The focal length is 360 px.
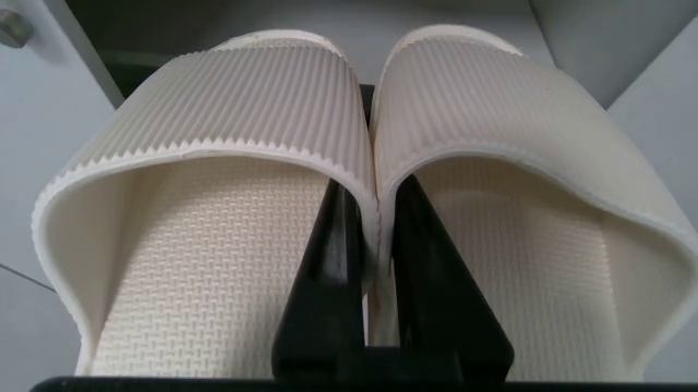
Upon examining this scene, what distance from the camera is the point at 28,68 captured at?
7.35 inches

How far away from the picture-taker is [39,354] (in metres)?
0.702

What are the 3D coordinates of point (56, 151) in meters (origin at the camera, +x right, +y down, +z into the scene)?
(-0.200, -0.028, 0.244)

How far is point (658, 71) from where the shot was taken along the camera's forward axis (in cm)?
16.7

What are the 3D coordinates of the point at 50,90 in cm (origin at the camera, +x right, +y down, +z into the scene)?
(-16.6, -5.7, 19.9)

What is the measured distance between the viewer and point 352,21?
0.279m

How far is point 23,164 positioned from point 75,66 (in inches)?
4.93

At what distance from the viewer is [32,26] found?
6.51 inches

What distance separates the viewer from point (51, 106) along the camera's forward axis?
209mm

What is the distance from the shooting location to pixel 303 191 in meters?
0.134

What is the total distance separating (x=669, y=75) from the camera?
16.6 centimetres

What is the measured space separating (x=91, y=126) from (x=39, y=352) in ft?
2.456

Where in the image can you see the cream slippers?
(207, 272)

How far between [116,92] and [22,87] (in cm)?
4.7
